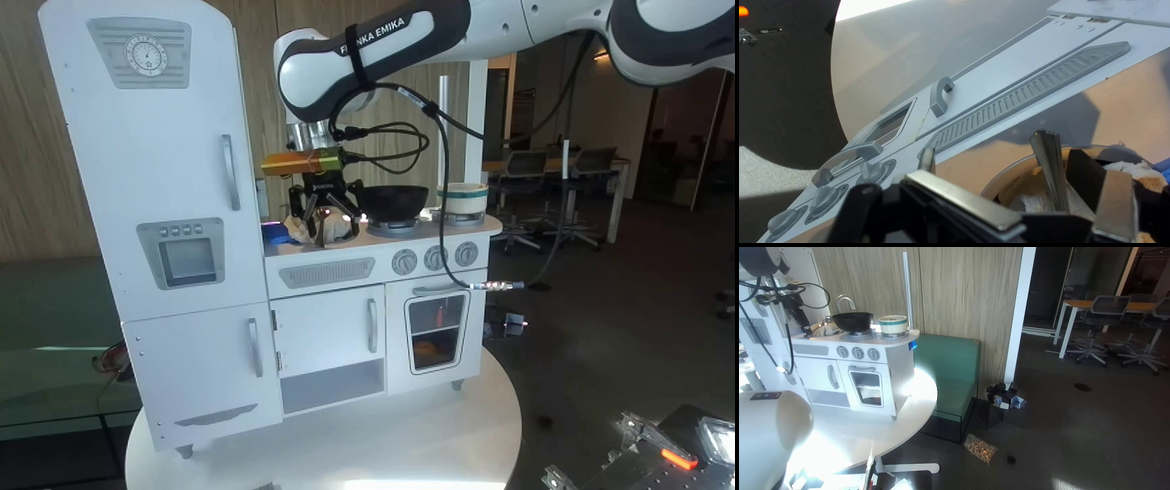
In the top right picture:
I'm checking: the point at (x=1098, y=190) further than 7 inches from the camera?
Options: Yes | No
No
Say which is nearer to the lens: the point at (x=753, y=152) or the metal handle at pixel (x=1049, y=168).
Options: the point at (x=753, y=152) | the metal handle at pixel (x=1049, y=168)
the metal handle at pixel (x=1049, y=168)
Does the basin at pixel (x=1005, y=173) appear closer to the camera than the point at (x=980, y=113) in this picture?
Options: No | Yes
Yes
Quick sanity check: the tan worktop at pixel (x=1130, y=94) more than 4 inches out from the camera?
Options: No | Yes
Yes
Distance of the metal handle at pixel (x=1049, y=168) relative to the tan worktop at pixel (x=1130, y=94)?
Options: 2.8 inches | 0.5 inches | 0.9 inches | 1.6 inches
2.8 inches
